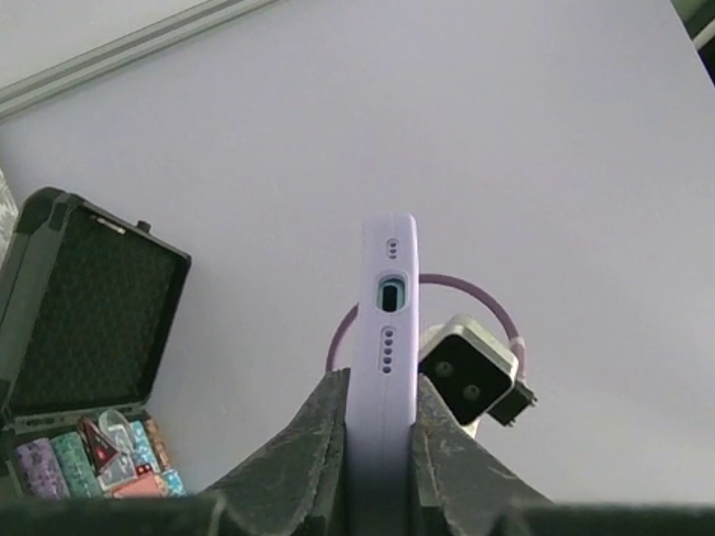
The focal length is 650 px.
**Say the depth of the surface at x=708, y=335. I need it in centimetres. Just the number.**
84.0

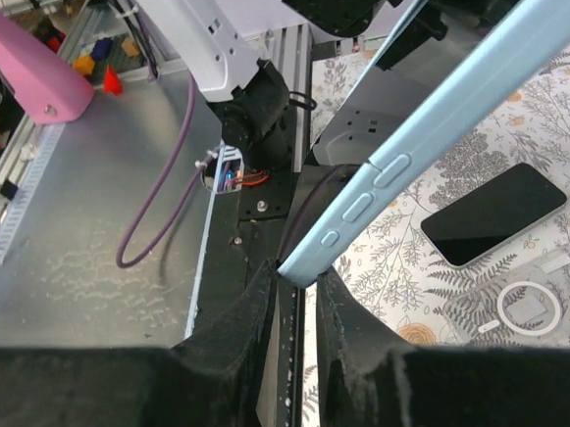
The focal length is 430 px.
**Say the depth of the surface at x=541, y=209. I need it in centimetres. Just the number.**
43.7

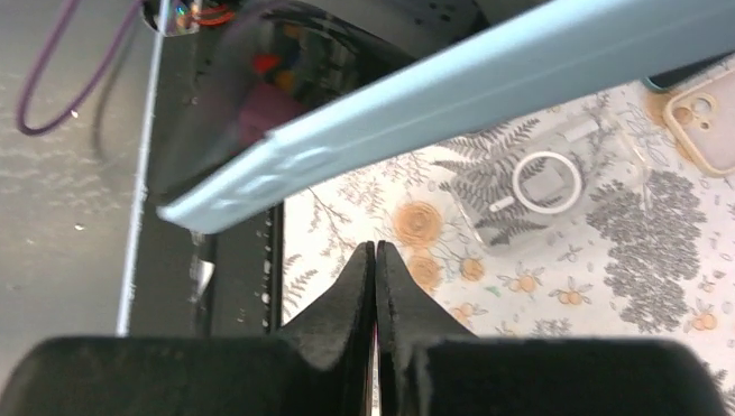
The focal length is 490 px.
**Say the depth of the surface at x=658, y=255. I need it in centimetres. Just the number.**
37.2

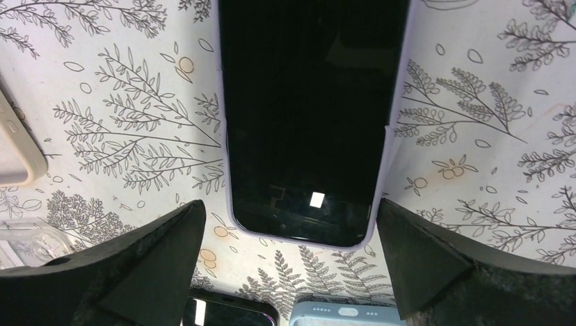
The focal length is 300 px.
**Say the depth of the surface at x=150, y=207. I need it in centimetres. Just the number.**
18.7

